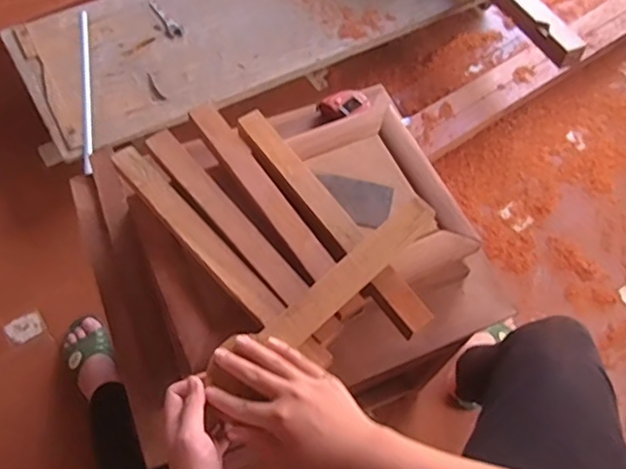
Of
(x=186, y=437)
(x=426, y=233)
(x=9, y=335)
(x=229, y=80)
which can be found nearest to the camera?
(x=186, y=437)

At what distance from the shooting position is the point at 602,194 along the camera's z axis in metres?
1.427

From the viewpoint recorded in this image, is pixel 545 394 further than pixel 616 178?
No

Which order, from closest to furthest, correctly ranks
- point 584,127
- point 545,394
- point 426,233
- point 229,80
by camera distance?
point 545,394, point 426,233, point 229,80, point 584,127

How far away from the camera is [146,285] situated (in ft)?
2.340

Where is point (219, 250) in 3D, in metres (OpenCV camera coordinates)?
(-0.105, 0.018, 0.658)

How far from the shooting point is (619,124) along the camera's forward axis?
1.526 m

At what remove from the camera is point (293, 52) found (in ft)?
4.628

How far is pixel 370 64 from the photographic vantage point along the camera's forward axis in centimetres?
152.8

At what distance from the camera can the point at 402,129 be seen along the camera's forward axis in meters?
0.779

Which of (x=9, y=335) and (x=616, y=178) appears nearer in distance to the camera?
(x=9, y=335)

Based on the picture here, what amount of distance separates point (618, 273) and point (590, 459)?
0.911m

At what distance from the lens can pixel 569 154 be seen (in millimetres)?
1480

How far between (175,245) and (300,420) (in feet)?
0.891

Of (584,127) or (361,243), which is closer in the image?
(361,243)

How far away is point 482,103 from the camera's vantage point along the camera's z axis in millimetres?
1477

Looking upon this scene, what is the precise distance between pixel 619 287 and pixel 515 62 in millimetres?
629

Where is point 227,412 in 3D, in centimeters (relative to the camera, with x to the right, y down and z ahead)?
(-7.9, 16.3, 53.8)

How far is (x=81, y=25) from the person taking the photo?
1413 millimetres

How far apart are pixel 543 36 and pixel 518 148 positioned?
10.74 inches

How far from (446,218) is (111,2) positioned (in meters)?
1.139

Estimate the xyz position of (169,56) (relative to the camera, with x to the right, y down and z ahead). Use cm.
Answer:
(-33.9, -42.1, 138.6)

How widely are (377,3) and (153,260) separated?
107.6 cm
